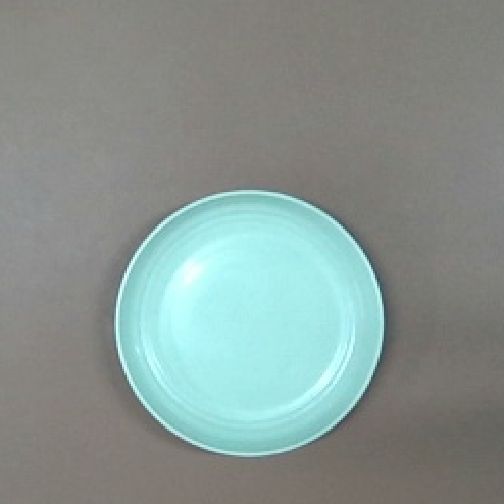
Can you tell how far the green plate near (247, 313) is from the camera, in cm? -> 61.2 centimetres
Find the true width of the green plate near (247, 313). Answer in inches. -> 7.8 inches
